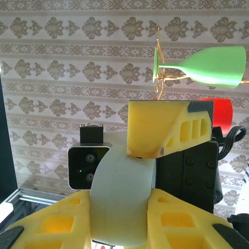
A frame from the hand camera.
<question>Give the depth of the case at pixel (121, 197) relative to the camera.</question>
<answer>~86 millimetres</answer>
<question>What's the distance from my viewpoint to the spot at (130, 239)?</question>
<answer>~84 millimetres</answer>
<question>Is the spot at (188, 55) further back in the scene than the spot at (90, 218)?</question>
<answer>Yep</answer>
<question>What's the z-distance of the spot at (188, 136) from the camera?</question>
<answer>~113 millimetres</answer>
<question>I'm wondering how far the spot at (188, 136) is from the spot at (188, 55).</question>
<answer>~599 millimetres</answer>
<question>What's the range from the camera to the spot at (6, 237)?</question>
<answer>~56 millimetres</answer>
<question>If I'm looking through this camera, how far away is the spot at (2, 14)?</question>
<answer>~696 millimetres</answer>
